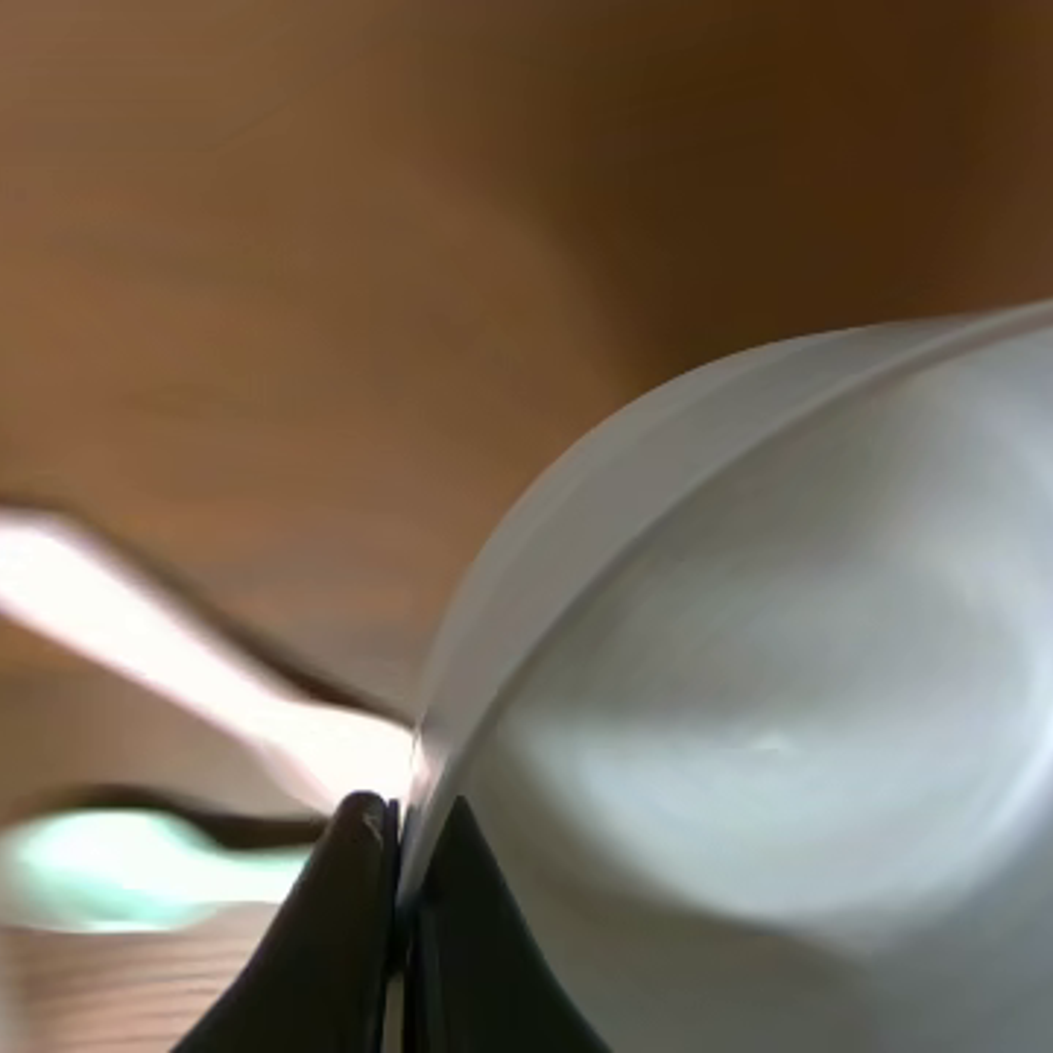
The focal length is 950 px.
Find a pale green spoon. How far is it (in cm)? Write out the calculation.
Position in the image: (100, 867)
Opposite edges: (141, 811), (141, 931)
Size in pixels = 931 - 811 = 120 px
Physical size ~ 3.4 cm
Depth = focal length * physical size / size in pixels = 950 * 3.4 / 120 = 26.9 cm
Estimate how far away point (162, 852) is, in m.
0.259
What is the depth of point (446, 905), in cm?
6.9
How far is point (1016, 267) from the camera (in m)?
0.226
